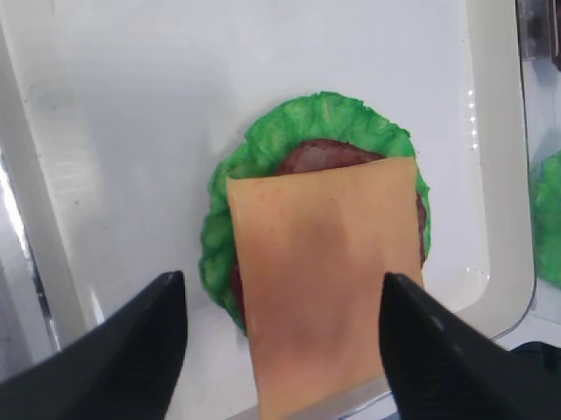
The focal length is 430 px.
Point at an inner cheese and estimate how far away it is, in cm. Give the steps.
Position in the image: (320, 235)
Opposite edges: (321, 172), (349, 388)
Span in pixels = √((349 - 321)² + (388 - 172)²) = 218 px
True span ≈ 8.5 cm
Distance from the camera = focal length × true span / span in pixels = 430 × 8.5 / 218 = 16.8 cm
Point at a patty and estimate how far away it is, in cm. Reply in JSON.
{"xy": [316, 155], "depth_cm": 16.6}
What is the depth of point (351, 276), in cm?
16.5
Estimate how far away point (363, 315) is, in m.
0.168
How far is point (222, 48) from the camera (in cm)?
18.8
